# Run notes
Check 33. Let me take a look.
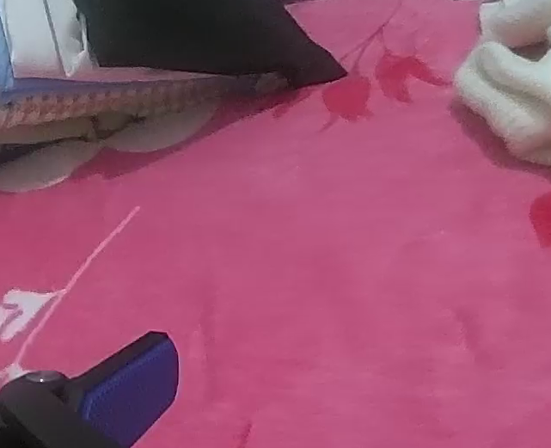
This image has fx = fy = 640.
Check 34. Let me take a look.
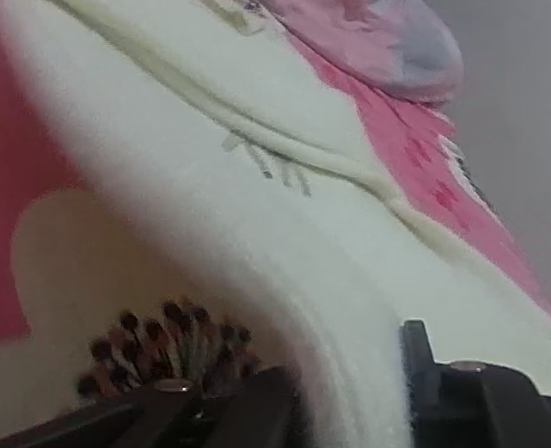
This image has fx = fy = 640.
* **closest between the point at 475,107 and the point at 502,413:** the point at 502,413
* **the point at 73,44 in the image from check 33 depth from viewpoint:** 0.355 m
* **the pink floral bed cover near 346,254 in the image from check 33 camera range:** 0.305 m
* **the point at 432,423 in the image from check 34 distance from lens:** 0.096 m
